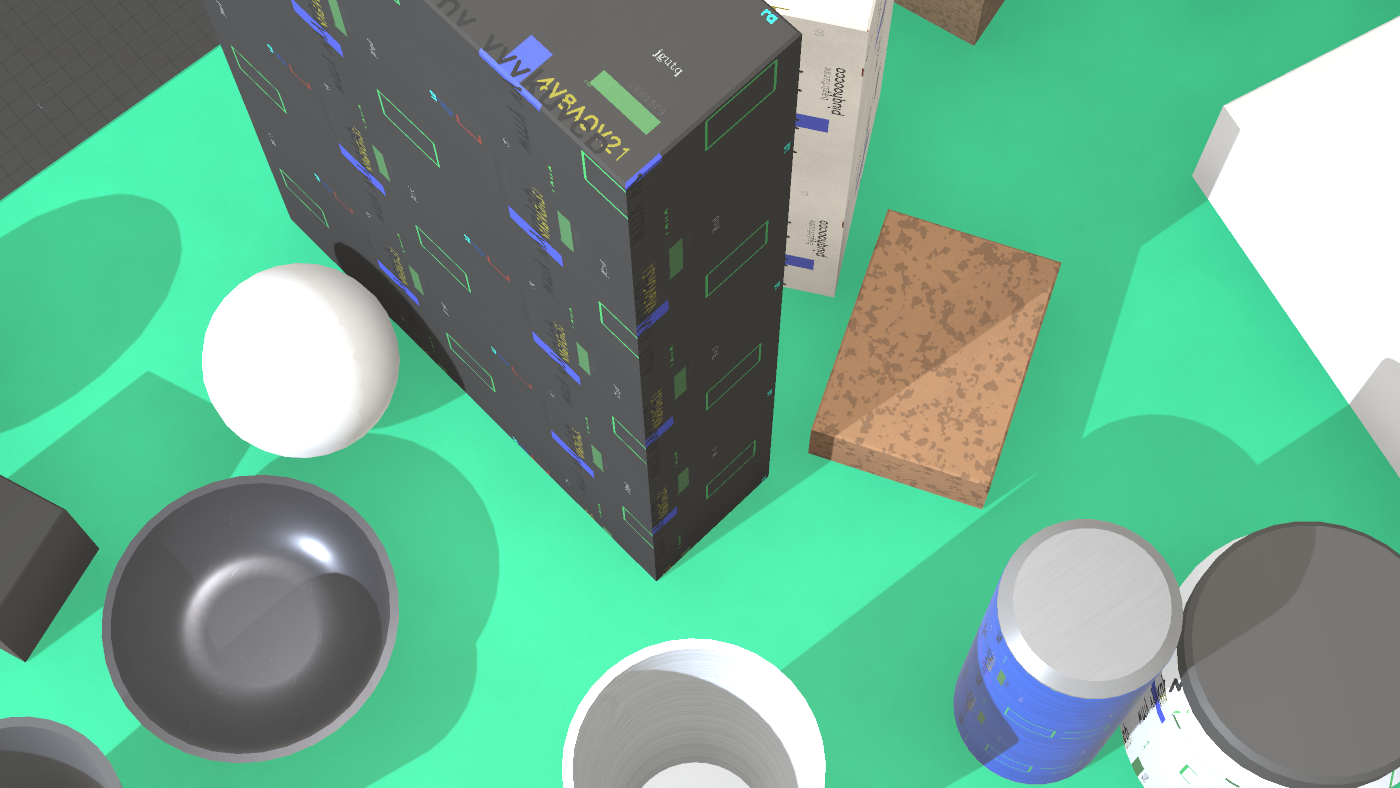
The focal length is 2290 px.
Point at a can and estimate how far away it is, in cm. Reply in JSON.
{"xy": [1066, 649], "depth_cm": 64.7}
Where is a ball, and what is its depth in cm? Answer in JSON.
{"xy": [300, 360], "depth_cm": 75.4}
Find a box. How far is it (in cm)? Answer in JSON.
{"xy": [934, 358], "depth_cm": 79.4}
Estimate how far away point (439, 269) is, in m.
0.706
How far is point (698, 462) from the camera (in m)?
0.718
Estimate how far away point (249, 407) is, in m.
0.760
